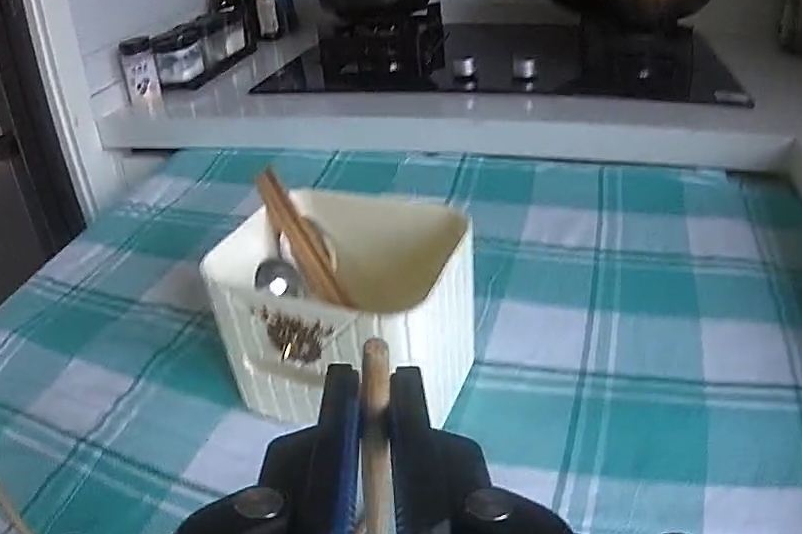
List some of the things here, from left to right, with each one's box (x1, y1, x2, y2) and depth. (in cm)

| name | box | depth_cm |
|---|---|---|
| white plastic basket | [201, 190, 474, 426] | 46.7 |
| black gas stove | [252, 4, 753, 107] | 99.5 |
| metal spoon | [254, 257, 305, 297] | 45.8 |

